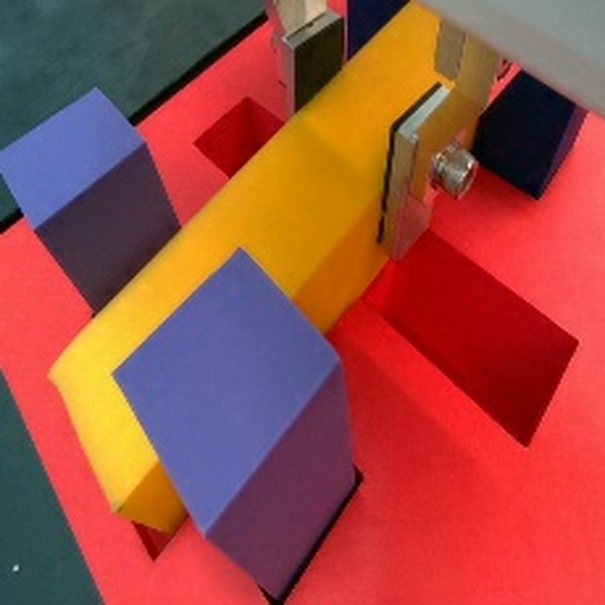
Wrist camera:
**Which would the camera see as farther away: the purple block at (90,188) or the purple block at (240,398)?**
purple block at (90,188)

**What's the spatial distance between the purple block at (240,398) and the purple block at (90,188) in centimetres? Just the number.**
6.3

